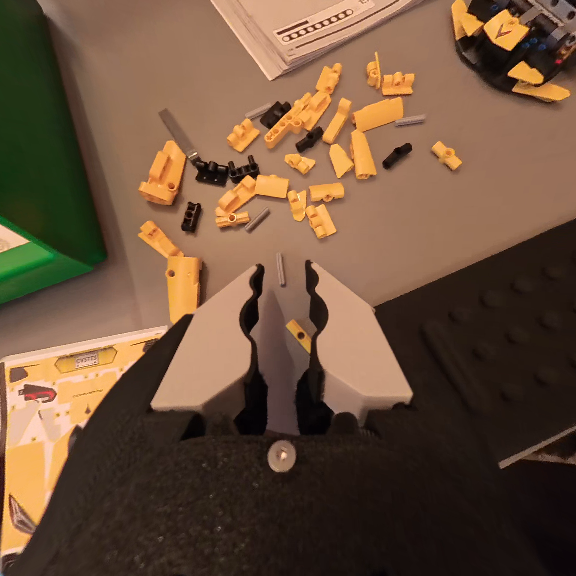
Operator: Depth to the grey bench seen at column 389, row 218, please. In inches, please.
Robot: 7.1 inches
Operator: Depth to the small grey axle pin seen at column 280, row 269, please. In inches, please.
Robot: 6.7 inches
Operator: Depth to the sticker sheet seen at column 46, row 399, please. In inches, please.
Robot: 6.4 inches
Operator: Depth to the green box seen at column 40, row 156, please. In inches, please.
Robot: 5.6 inches
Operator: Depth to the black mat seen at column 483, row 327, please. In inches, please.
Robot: 5.6 inches
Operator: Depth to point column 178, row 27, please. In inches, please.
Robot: 8.7 inches
